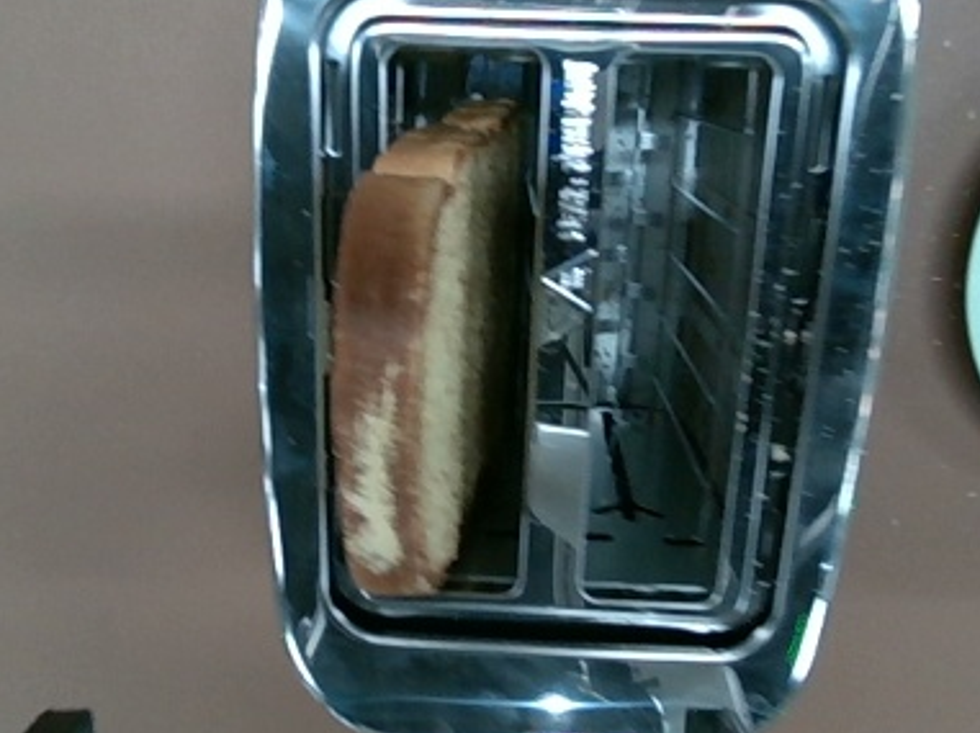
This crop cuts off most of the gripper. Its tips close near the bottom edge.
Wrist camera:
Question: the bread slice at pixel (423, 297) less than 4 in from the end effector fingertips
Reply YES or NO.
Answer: YES

